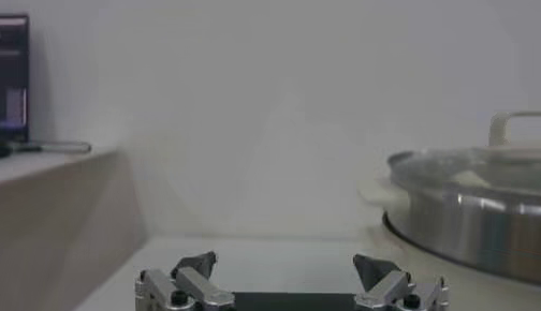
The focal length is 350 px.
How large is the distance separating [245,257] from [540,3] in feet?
2.316

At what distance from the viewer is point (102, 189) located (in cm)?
77.1

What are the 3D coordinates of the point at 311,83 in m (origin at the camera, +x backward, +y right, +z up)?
(-0.701, 0.081, 0.141)

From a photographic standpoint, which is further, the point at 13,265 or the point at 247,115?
the point at 13,265

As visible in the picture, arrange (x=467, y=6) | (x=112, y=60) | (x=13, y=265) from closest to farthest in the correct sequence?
(x=467, y=6) → (x=112, y=60) → (x=13, y=265)

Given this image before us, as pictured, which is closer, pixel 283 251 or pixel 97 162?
pixel 283 251

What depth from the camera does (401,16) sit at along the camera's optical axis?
668mm

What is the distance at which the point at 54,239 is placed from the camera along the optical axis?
2.621 ft

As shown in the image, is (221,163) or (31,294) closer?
(221,163)

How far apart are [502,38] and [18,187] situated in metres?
1.043

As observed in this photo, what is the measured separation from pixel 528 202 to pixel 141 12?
0.711 m

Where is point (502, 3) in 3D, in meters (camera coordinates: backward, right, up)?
(-0.645, 0.421, 0.274)

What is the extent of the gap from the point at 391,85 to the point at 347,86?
84 millimetres

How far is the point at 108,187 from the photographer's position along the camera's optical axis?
2.525 feet

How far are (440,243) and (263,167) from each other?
0.455m

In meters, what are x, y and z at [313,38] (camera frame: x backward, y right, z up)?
(-0.688, 0.084, 0.225)

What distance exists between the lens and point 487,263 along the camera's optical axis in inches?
11.06

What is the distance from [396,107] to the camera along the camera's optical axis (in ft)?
2.274

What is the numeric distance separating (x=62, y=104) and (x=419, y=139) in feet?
2.433

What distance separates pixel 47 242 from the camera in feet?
2.630

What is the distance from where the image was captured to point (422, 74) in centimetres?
67.9

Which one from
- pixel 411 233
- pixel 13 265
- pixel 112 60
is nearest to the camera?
pixel 411 233

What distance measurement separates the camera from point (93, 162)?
2.503 ft
